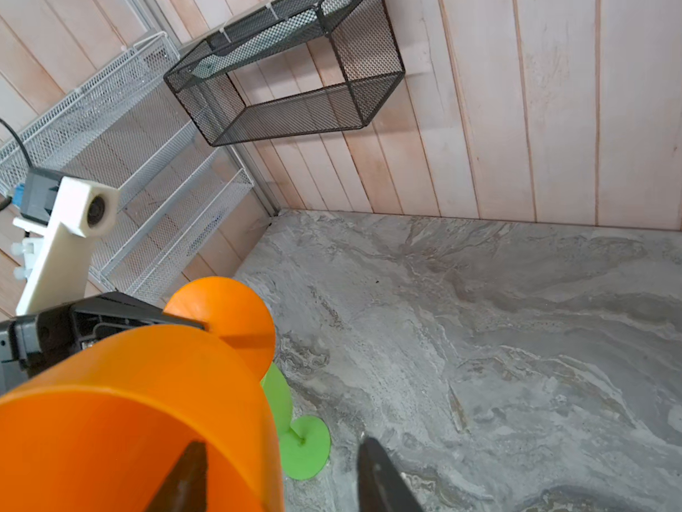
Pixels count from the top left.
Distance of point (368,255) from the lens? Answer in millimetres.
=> 671 millimetres.
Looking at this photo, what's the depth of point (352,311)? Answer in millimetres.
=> 599 millimetres.
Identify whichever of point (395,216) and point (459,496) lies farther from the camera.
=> Point (395,216).
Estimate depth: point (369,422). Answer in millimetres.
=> 475 millimetres.
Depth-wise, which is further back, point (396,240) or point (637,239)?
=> Point (396,240).
